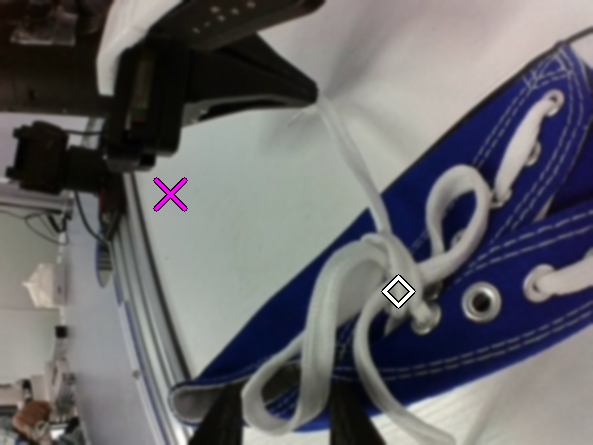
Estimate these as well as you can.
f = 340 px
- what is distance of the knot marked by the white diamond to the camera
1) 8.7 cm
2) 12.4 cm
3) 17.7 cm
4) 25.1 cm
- 1
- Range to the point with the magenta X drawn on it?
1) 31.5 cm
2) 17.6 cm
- 1
